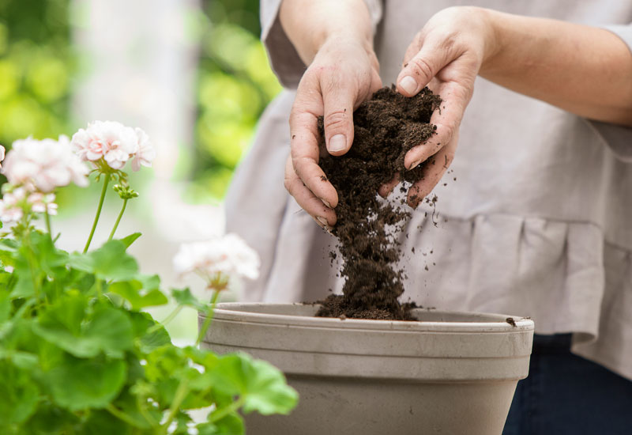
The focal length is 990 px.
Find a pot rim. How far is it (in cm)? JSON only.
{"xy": [374, 323], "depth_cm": 89.7}
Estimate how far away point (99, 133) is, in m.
0.895
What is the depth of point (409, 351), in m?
0.900
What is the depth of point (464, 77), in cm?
112.8
